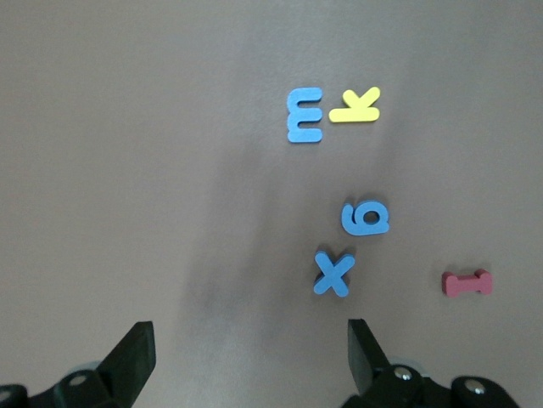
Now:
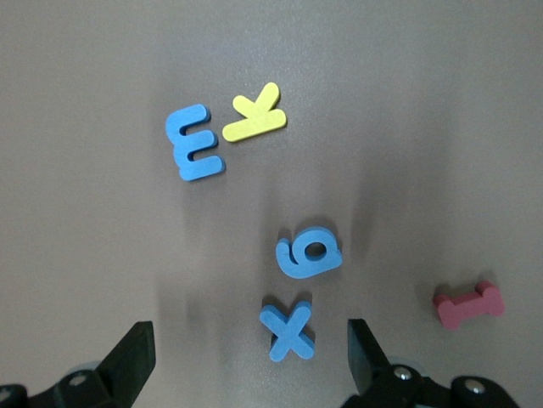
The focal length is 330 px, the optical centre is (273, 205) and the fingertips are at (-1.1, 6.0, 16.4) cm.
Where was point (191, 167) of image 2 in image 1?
[297, 133]
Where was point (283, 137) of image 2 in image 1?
[370, 127]
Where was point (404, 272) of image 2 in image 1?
[428, 248]
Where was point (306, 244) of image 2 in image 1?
[366, 211]
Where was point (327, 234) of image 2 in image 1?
[383, 206]
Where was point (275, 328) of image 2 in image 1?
[324, 268]
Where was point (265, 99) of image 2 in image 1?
[368, 97]
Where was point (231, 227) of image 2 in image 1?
[312, 185]
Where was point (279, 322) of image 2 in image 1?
[329, 264]
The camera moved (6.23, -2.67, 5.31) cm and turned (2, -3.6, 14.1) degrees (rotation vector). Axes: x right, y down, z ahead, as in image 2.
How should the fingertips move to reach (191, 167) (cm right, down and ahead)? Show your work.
In image 1: (297, 133)
Lens distortion: small
Corrected for the turn = (297, 133) rotated by (-2, 3.6, -14.1) degrees = (301, 138)
Parallax in x = 301 - 191 = 110 px
Pixels from centre = 301 - 273 = 28 px
Depth = (focal length × move right - pixels from centre × move ahead) / parallax = (330 × 6.23 - 28 × 5.31) / 110 = (2055.9 - 148.68) / 110 = 1907.22 / 110 = 17.3 cm
Right of the camera = (x - centre x) × depth / focal length = (191 - 273) × 17.3 / 330 = -4.3 cm
Down from the camera = (y - centre y) × depth / focal length = (167 - 205) × 17.3 / 330 = -2.0 cm
From the fingertips = (right, down, depth) - fingertips = (-4.3, -2.0, 17.3) - (-1.1, 6.0, 16.4) = (-3.2, -8.0, 0.9) cm
Would the fingertips close on that exact spot? no
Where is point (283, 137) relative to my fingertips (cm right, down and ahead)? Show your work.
In image 1: (370, 127)
Lens distortion: small
Corrected for the turn = (370, 127) rotated by (-2, 3.6, -14.1) degrees = (371, 114)
Parallax in x = 371 - 283 = 88 px
Pixels from centre = 371 - 273 = 98 px
Depth = (focal length × move right - pixels from centre × move ahead) / parallax = (330 × 6.23 - 98 × 5.31) / 88 = (2055.9 - 520.38) / 88 = 1535.52 / 88 = 17.4 cm
Right of the camera = (x - centre x) × depth / focal length = (283 - 273) × 17.4 / 330 = 0.5 cm
Down from the camera = (y - centre y) × depth / focal length = (137 - 205) × 17.4 / 330 = -3.6 cm
From the fingertips = (right, down, depth) - fingertips = (0.5, -3.6, 17.4) - (-1.1, 6.0, 16.4) = (1.6, -9.6, 1.0) cm
Would the fingertips close on that exact spot? no
